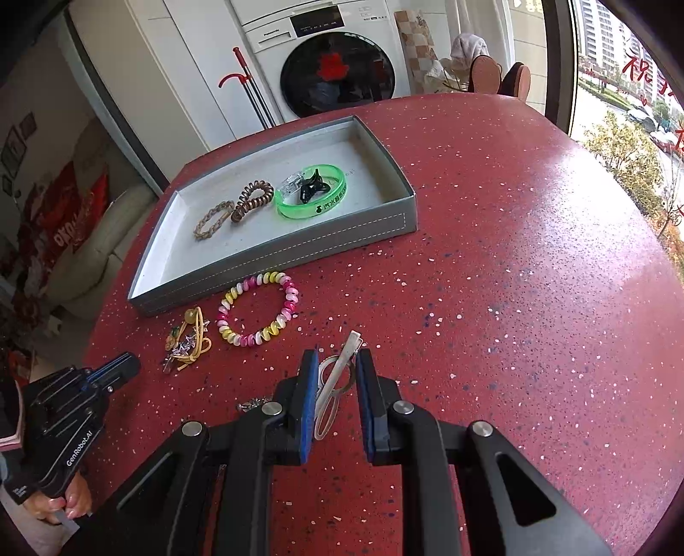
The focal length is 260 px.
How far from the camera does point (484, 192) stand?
208mm

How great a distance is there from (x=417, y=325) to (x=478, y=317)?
0.042 m

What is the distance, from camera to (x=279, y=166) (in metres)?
0.320

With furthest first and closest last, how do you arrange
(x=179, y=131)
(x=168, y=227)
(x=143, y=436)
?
(x=179, y=131), (x=168, y=227), (x=143, y=436)

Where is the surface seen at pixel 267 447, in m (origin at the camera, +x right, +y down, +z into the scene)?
(-0.019, 0.044, 0.063)

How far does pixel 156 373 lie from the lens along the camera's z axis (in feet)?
0.650

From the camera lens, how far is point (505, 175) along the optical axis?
213mm

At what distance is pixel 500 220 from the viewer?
0.186 meters

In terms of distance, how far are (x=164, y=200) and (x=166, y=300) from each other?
0.327 meters

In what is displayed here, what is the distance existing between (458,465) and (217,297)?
8.74 inches

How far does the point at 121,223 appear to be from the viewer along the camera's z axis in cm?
77.5

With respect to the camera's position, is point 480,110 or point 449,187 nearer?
point 449,187

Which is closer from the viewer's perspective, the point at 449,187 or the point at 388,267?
the point at 388,267

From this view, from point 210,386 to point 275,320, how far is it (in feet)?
0.243

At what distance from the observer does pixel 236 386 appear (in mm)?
171

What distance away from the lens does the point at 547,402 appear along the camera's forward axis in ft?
0.355

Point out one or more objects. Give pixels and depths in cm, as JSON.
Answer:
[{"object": "red bench", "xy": [513, 299], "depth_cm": 14.9}, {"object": "pale hair clip", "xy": [337, 376], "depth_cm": 12.5}]

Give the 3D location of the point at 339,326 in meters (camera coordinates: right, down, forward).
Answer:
(0.003, 0.023, 0.177)
